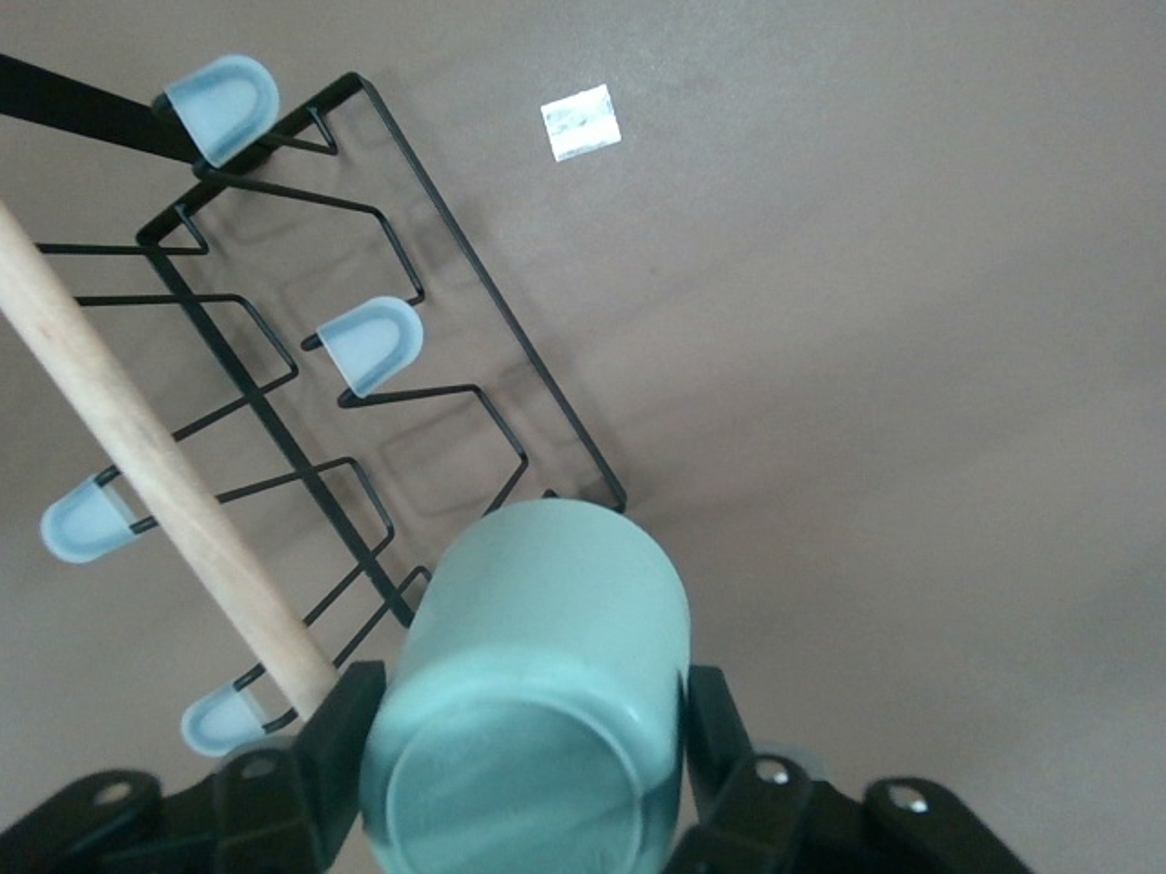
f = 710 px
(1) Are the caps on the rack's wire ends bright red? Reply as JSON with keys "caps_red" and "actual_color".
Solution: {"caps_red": false, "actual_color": "light blue"}
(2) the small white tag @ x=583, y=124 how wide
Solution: Maybe 0.031 m.
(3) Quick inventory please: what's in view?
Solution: A cup held in a black gripper, a black wire rack with light blue tips, a wooden rod, and a small whitish square on a plain surface.
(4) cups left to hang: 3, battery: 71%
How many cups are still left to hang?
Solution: 3 cups
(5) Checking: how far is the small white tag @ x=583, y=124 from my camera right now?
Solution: It's 0.303 m away.
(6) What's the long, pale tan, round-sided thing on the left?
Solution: It's a wooden rod or post.
